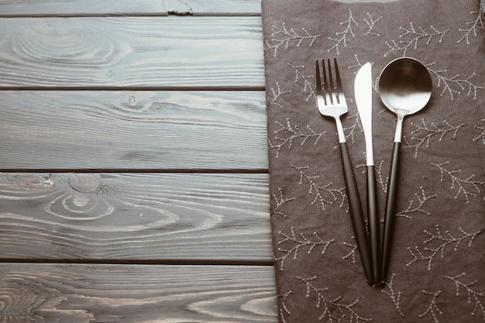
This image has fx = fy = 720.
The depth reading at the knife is 0.66 m.
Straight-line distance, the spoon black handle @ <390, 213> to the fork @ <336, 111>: 0.11 m.
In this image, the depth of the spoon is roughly 0.68 m.
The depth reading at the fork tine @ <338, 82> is 0.69 m.
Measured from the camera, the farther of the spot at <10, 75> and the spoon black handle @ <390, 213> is the spot at <10, 75>.
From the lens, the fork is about 0.68 m away.
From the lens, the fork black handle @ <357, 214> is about 0.64 m away.
